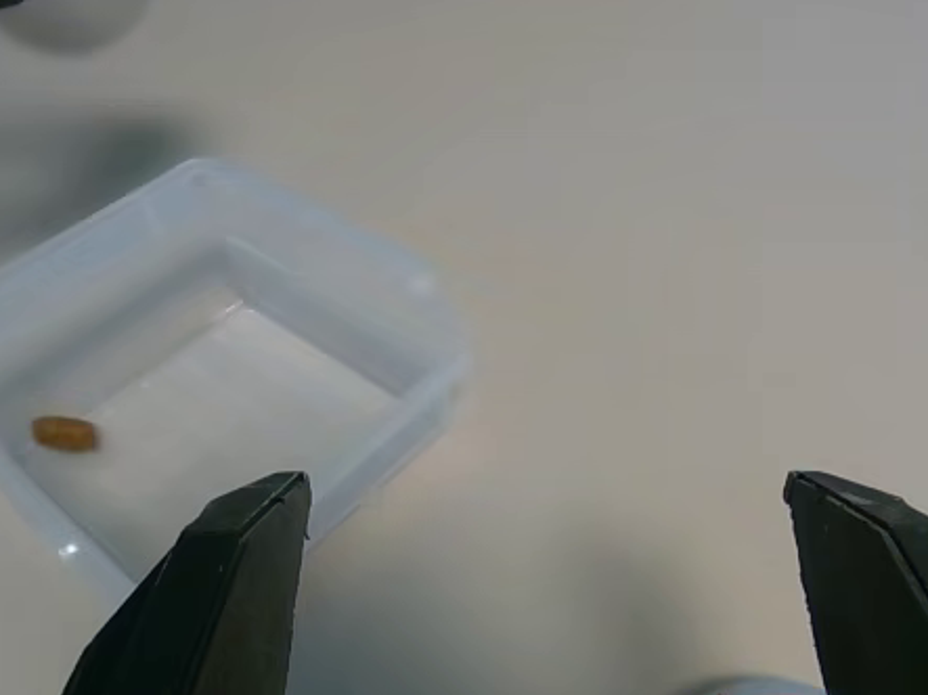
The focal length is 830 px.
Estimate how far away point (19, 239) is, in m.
0.310
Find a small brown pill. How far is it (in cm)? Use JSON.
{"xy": [55, 432], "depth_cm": 22.3}
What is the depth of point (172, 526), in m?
0.209
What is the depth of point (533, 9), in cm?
39.1
